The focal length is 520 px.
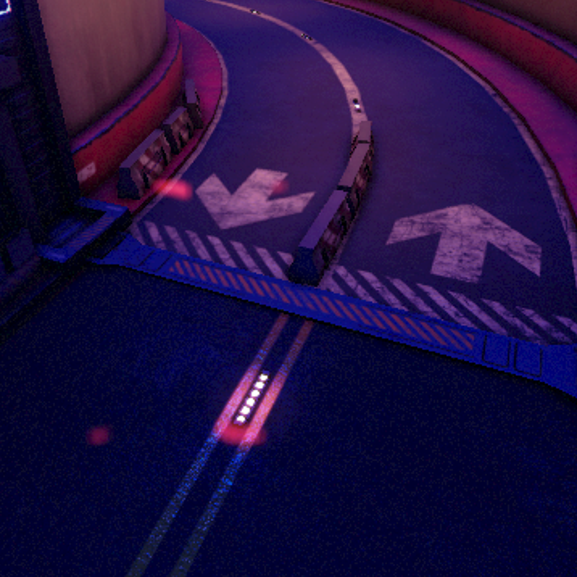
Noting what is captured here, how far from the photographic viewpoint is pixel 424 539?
6.75m

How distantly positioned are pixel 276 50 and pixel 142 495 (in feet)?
74.5

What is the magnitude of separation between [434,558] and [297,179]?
32.9 ft

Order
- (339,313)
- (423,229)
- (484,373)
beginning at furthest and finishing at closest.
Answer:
(423,229)
(339,313)
(484,373)

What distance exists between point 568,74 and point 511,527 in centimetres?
1644

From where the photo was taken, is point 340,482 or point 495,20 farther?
point 495,20

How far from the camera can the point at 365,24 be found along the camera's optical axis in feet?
93.2

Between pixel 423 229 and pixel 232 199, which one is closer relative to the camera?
pixel 423 229

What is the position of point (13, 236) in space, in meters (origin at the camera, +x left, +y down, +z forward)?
(5.48, -1.05, 9.48)

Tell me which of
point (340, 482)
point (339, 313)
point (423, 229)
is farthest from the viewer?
point (423, 229)

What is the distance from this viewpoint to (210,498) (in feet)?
22.5

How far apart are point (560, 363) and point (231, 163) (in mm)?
9678

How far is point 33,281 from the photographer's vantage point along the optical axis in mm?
9977

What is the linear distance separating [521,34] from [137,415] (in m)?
21.2

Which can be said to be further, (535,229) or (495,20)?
(495,20)

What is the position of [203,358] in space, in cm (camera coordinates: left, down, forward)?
(152, 122, 887)

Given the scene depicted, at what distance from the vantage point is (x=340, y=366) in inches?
352

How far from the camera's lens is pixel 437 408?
8390mm

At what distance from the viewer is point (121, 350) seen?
350 inches

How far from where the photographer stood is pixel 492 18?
77.3 feet

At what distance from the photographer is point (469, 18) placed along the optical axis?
82.6ft

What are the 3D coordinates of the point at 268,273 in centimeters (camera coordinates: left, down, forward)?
(50, -32, 1091)

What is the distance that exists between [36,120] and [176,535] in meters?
9.01
